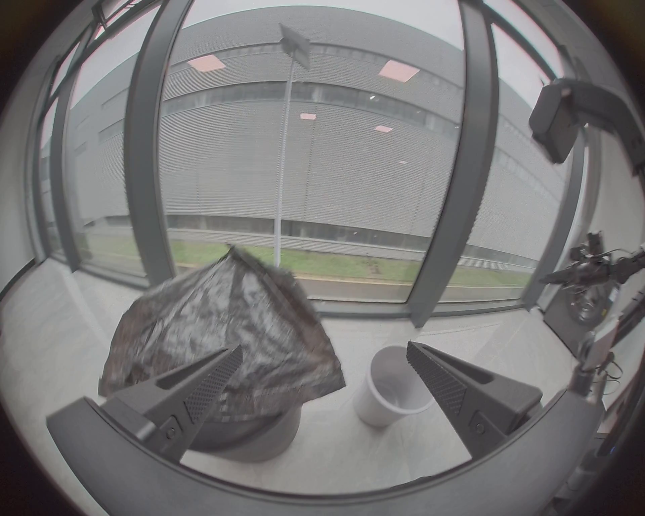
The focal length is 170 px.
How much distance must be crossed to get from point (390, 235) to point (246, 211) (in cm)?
67.2

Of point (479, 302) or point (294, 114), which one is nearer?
point (294, 114)

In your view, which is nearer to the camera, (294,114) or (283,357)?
(283,357)

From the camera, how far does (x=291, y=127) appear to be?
1.860ft

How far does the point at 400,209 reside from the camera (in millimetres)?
736

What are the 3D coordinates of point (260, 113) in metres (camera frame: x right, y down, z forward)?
(-0.238, -0.564, 0.530)

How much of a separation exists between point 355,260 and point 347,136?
0.55 m

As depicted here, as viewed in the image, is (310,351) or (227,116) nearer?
(310,351)

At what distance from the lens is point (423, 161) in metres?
0.63

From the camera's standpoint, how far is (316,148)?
61.0 cm

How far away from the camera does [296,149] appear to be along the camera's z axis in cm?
61.0

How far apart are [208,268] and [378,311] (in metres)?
0.86

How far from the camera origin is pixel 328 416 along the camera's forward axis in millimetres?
472

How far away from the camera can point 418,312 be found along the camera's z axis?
859mm

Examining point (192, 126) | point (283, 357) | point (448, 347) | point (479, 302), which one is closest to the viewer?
point (283, 357)

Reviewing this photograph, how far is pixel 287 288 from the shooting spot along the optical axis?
0.886 feet

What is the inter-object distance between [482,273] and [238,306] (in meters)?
1.40

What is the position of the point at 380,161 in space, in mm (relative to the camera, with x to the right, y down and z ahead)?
(238, -400, 637)

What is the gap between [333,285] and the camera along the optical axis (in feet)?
3.01

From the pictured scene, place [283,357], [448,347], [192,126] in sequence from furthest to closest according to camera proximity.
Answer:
[448,347]
[192,126]
[283,357]

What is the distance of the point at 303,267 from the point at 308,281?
8.1cm

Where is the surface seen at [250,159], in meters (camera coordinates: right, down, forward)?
(-0.287, -0.399, 0.615)

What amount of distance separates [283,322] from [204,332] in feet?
0.37
